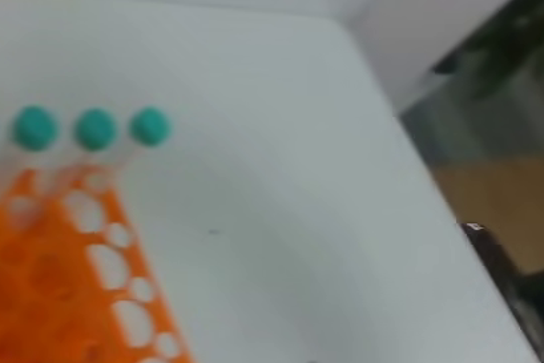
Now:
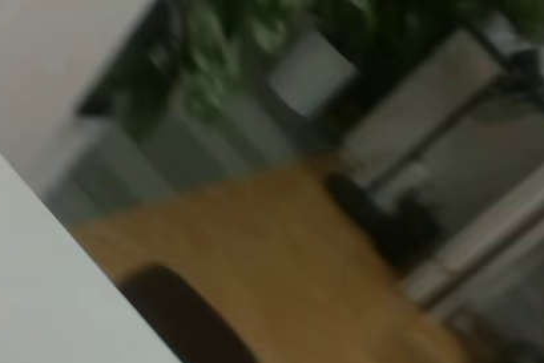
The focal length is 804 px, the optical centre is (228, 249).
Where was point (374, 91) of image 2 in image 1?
out of view
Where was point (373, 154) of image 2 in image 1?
out of view
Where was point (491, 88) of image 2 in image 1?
out of view
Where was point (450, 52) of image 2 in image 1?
out of view
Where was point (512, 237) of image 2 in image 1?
out of view
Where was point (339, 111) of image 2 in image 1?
out of view
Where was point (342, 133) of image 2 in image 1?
out of view
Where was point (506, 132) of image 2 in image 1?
out of view
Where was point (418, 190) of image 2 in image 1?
out of view
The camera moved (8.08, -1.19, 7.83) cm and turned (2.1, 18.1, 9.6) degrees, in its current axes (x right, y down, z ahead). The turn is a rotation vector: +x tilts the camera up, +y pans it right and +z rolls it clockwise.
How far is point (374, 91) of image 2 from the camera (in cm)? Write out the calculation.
Match in image 1: out of view, so can't triangulate
Estimated depth: about 358.0 cm
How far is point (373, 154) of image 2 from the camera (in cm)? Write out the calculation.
Match in image 1: out of view, so can't triangulate
Estimated depth: about 366.2 cm
